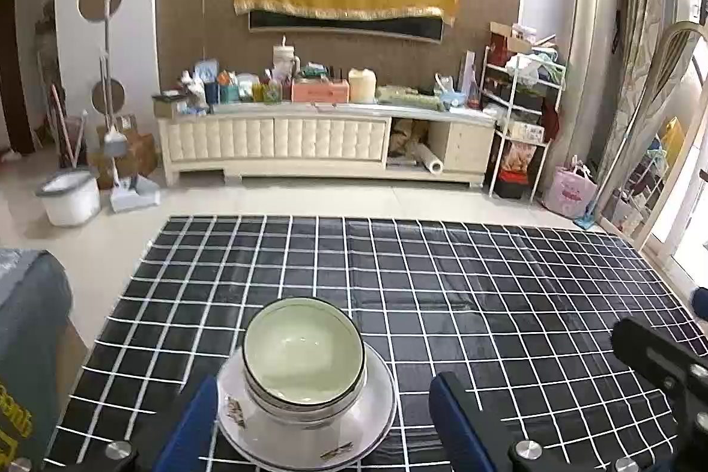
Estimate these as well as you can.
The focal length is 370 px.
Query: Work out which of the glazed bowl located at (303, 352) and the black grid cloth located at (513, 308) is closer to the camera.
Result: The glazed bowl is closer.
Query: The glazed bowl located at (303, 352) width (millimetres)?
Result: 103 mm wide.
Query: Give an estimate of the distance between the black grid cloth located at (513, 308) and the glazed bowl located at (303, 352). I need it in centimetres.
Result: Best guess: 39.1 cm.
